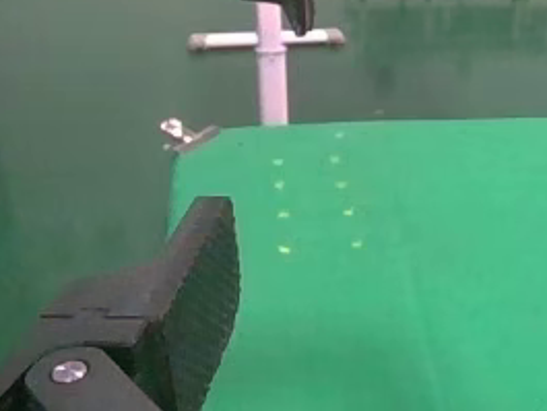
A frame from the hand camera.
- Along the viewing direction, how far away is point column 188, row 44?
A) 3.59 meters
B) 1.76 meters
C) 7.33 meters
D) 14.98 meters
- A
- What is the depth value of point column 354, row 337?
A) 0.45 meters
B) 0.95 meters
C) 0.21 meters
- B
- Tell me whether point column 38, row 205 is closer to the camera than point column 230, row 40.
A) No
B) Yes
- B
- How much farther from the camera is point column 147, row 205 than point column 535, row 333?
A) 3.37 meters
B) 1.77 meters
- B
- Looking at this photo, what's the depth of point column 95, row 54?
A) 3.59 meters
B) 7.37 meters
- A
